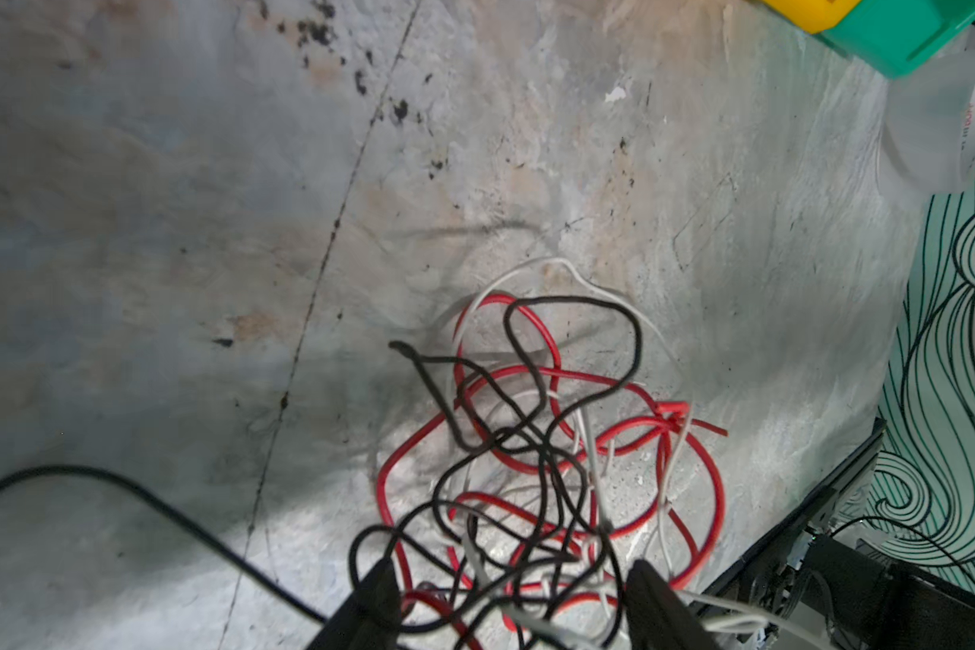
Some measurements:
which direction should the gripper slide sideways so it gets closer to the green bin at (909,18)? right
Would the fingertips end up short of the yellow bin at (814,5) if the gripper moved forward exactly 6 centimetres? yes
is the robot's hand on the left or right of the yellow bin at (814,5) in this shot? left
